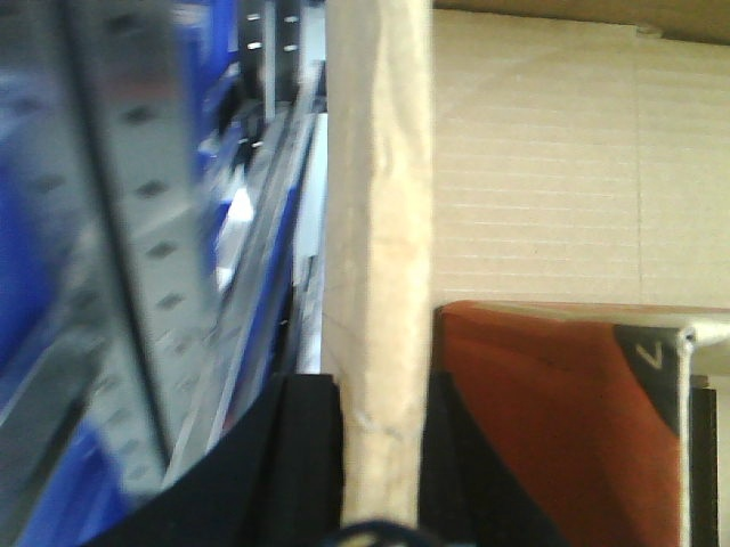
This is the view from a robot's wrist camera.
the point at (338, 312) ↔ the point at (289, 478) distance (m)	0.031
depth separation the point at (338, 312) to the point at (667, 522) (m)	0.024
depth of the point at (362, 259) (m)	0.085
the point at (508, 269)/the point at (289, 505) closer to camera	point at (289, 505)
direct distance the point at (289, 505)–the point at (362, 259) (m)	0.035
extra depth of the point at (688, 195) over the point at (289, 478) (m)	0.208
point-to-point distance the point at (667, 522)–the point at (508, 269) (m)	0.152
